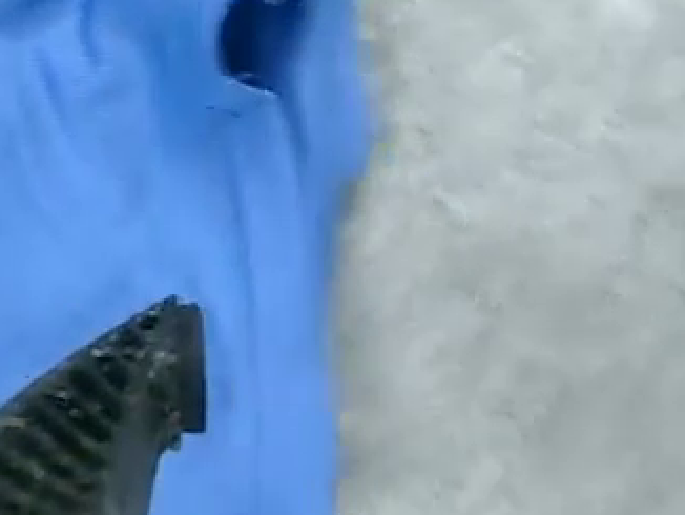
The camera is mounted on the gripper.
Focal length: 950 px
Say the depth of the spot at pixel x=652, y=322. -> roughly 26 cm
From the camera's point of view, is the spot at pixel x=547, y=200 or the spot at pixel x=89, y=457 farther away? -> the spot at pixel x=547, y=200
Estimate depth: the spot at pixel x=532, y=196. -> roughly 25 cm
From the camera, how far is the spot at pixel x=347, y=200? -> roughly 25 cm
Can you estimate how far the spot at pixel x=547, y=200 is from the spot at pixel x=89, y=457? -> roughly 18 cm
What distance separates the spot at pixel x=448, y=221 from the camera? -> roughly 25 cm
Tell me how far into the scene the spot at pixel x=402, y=34 sits, measured from the camera. -> roughly 25 cm
